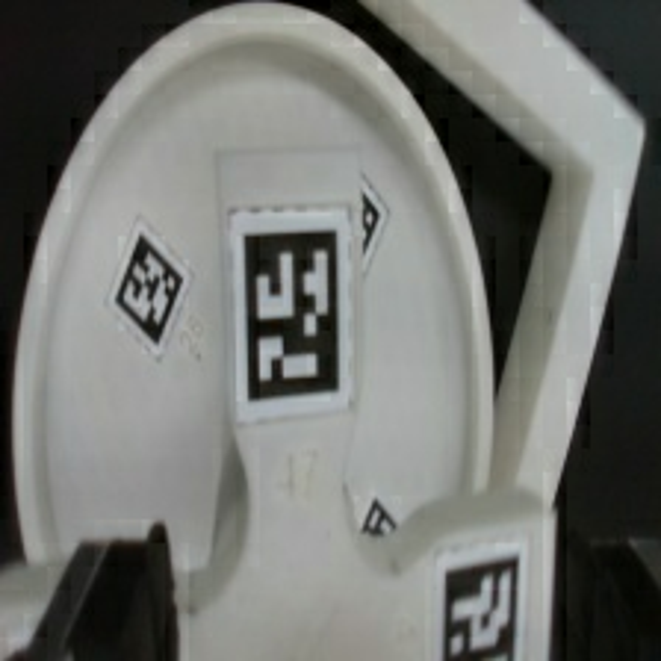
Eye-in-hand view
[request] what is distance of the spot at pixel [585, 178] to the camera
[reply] 8.0 in.
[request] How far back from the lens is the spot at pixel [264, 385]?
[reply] 4.0 in.
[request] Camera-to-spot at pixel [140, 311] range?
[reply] 7.8 in.
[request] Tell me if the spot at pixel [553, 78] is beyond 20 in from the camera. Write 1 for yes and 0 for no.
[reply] 0
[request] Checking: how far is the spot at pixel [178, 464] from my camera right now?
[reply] 8.1 in.
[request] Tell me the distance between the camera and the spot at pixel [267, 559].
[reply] 4.2 in.
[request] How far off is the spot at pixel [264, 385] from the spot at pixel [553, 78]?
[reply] 6.1 in.
